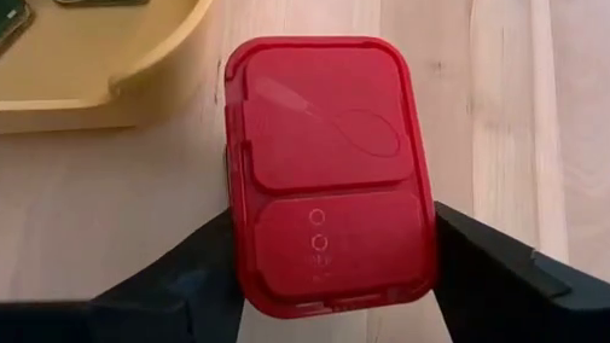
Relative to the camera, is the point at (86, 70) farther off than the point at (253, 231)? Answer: Yes
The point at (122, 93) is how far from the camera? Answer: About 10.5 centimeters
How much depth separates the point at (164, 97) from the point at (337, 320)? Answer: About 3.5 centimeters
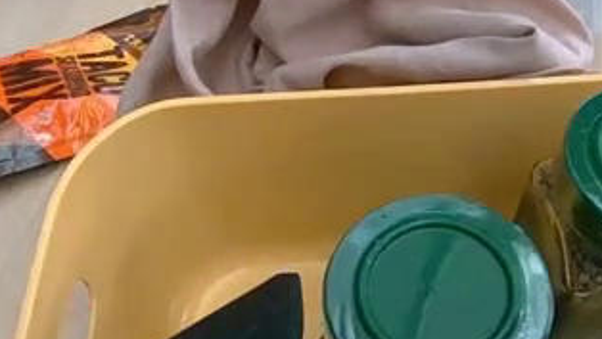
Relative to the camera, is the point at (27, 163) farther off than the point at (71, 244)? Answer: Yes
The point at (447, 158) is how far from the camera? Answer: About 19.9 centimeters
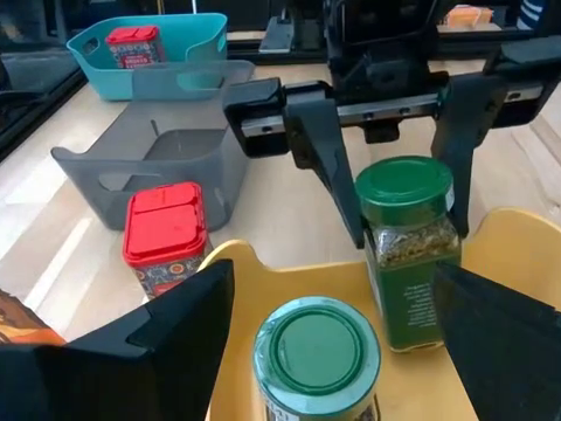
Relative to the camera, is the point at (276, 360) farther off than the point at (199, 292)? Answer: Yes
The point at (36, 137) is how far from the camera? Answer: About 50.9 centimeters
